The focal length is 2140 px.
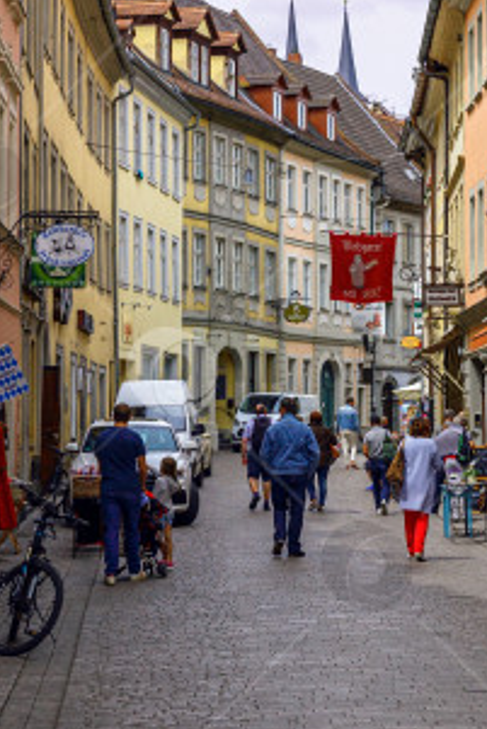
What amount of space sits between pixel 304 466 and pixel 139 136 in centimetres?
3640

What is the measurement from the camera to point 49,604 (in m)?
15.8

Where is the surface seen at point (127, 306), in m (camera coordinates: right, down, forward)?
(-3.23, -1.62, 59.50)

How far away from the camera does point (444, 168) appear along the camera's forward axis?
55.7 metres

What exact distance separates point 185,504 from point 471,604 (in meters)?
12.8

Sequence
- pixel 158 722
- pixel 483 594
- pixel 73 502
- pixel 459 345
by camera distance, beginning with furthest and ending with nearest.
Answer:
pixel 459 345 → pixel 73 502 → pixel 483 594 → pixel 158 722

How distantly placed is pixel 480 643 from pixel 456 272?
36.4 meters

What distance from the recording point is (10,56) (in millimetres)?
31129

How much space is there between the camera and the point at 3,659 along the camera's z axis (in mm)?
15310

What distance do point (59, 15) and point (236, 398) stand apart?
35890mm

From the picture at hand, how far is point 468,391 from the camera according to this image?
4713 cm

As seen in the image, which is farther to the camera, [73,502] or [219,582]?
[73,502]

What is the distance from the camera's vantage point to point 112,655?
15.5m

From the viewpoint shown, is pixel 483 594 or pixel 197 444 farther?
pixel 197 444

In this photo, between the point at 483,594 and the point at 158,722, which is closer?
the point at 158,722

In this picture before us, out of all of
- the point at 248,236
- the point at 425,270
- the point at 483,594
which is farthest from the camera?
the point at 248,236

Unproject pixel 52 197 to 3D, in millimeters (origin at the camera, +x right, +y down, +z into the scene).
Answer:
(-3534, -3086, 39483)

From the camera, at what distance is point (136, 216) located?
199 feet

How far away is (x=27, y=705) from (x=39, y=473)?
900 inches

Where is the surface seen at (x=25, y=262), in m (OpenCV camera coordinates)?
(-3.32, -1.55, 32.68)

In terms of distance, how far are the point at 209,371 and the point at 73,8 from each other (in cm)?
2898

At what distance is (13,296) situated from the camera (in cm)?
3142

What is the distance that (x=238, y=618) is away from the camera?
59.4 feet
